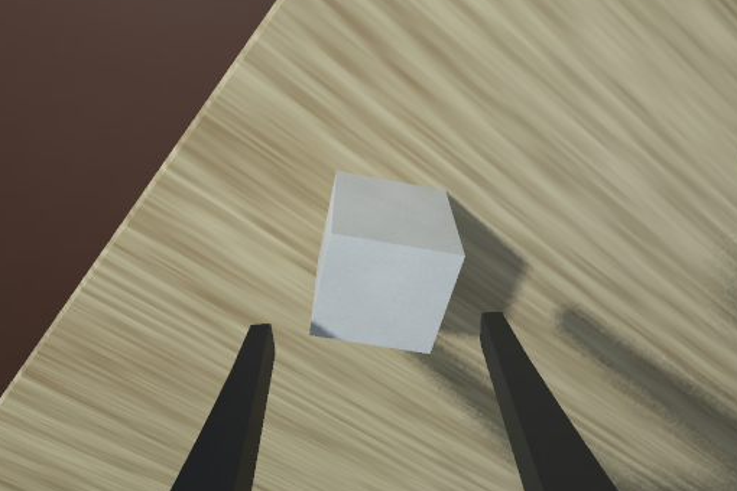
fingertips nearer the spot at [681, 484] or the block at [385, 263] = block at [385, 263]
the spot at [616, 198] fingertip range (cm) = 10.5
